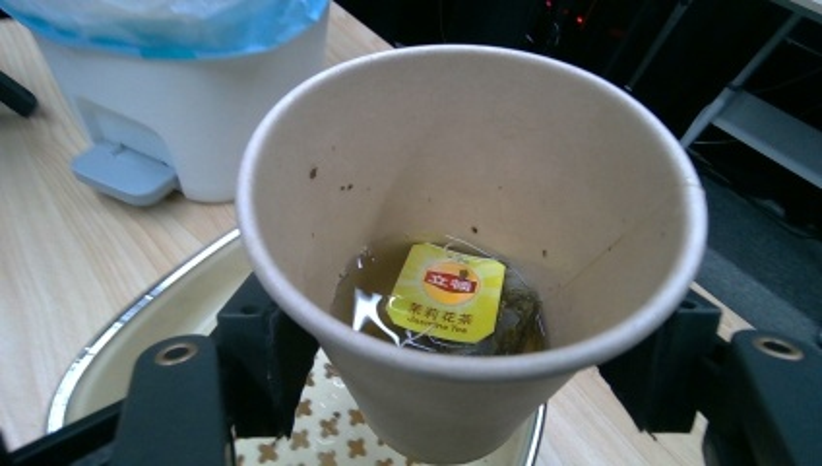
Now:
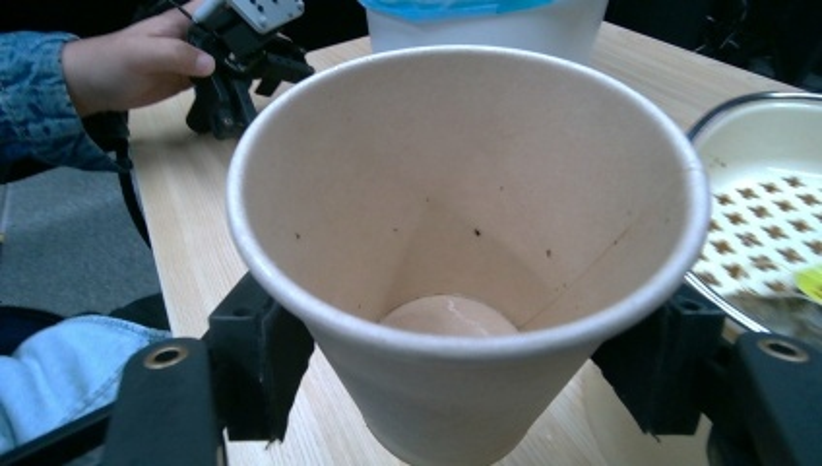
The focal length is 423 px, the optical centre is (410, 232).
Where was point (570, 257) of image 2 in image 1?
moved
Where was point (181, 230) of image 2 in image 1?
out of view
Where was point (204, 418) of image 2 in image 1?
on the gripper
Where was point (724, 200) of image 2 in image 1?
hidden
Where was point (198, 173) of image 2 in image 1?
out of view
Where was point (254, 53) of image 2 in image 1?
out of view
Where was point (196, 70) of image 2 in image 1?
out of view
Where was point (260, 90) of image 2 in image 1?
out of view
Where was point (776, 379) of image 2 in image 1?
on the gripper
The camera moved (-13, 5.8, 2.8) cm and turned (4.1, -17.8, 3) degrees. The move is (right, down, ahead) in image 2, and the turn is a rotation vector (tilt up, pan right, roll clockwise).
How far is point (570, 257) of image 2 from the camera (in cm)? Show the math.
Same point in image 1: it moved, so can't triangulate
Estimated depth: about 9.9 cm
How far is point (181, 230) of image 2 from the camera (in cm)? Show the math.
Same point in image 1: out of view, so can't triangulate
Estimated depth: about 32.0 cm
